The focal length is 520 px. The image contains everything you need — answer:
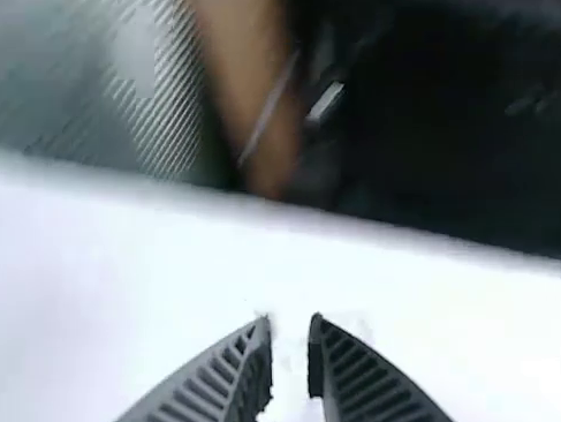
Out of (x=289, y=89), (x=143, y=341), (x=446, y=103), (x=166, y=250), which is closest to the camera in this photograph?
(x=143, y=341)

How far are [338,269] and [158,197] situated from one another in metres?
0.179

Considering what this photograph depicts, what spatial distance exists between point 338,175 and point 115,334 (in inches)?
18.86

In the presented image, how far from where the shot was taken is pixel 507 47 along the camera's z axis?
1.714ft

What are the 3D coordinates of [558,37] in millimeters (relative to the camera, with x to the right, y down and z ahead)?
(263, -164, 489)

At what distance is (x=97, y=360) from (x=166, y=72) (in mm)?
672

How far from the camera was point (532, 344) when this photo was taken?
386 millimetres

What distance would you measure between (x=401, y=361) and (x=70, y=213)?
310 millimetres

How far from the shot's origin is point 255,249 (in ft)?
1.461

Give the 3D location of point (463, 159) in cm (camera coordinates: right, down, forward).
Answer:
(24.7, -6.9, 69.6)

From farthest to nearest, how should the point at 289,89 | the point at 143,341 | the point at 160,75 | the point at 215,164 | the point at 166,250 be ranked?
1. the point at 289,89
2. the point at 215,164
3. the point at 160,75
4. the point at 166,250
5. the point at 143,341

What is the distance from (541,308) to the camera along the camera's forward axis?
407 millimetres

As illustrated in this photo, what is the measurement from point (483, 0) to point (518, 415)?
368 mm

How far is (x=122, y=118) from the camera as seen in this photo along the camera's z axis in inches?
34.46

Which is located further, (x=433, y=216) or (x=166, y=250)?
(x=433, y=216)

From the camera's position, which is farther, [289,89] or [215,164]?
[289,89]

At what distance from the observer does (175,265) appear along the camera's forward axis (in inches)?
17.11

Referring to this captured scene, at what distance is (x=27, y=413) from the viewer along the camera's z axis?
0.356 metres

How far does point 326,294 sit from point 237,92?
2.581ft

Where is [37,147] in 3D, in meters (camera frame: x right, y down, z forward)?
(-0.327, -0.086, 0.722)

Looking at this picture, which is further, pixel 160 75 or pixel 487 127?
pixel 160 75

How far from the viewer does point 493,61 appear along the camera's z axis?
1.794 ft

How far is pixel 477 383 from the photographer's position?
0.366 meters
